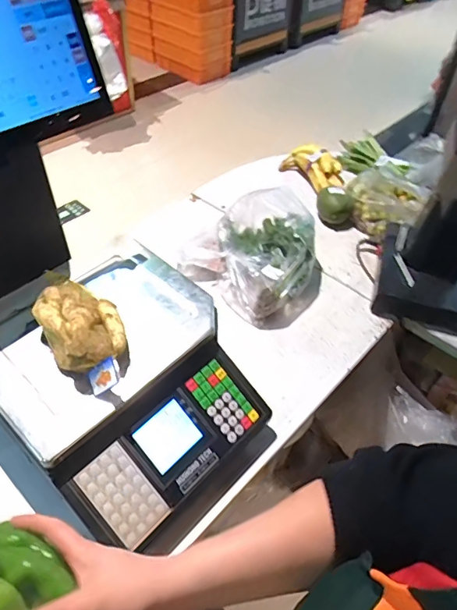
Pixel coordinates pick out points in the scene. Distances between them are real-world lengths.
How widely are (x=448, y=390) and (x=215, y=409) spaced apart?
2.138ft

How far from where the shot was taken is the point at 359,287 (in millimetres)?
1001

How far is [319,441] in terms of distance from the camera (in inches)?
51.47

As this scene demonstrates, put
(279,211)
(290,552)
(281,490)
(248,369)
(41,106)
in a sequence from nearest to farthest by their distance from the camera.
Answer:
(290,552), (41,106), (248,369), (279,211), (281,490)

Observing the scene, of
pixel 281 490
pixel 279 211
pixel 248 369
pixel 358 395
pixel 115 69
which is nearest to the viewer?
pixel 248 369

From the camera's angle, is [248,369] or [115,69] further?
[115,69]

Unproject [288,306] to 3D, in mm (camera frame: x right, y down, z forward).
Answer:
(127, 4, 930)

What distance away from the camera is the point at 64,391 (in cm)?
61.9

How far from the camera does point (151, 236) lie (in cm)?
115.9

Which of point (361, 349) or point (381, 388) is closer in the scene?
point (361, 349)

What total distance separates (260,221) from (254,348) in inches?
11.43

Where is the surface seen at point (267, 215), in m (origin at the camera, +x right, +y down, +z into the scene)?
(0.086, -0.196, 0.971)

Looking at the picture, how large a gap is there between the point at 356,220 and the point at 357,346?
0.391 metres

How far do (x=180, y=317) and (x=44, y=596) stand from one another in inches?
17.21

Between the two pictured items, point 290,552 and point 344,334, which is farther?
point 344,334

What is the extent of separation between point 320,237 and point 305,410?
466 mm

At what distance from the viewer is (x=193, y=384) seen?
0.688m

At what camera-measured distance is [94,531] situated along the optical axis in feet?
1.897

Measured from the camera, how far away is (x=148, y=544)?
1.991 ft

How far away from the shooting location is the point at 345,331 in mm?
910

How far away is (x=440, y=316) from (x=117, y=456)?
662 millimetres

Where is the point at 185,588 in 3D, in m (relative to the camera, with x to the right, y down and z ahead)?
(-0.035, 0.228, 0.356)

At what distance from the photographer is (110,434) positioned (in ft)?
2.022
